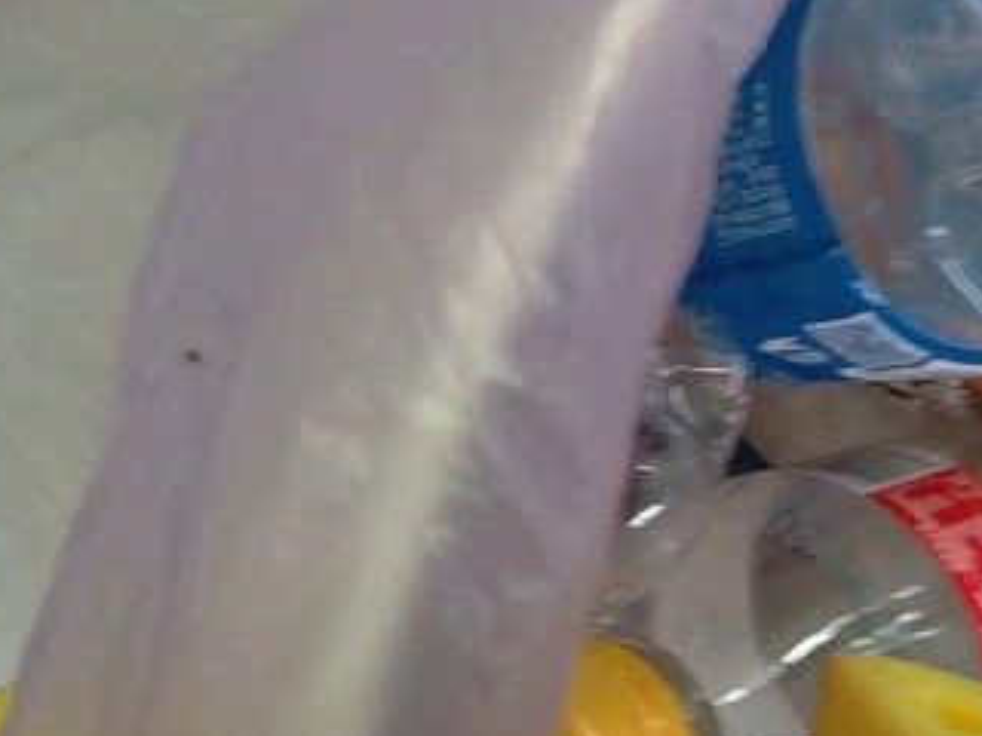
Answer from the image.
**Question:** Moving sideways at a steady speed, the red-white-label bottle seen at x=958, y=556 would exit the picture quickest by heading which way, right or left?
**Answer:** right

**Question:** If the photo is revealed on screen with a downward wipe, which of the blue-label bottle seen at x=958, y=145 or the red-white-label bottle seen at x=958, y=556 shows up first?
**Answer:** the blue-label bottle

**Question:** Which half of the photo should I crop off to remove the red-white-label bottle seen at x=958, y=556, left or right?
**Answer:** right

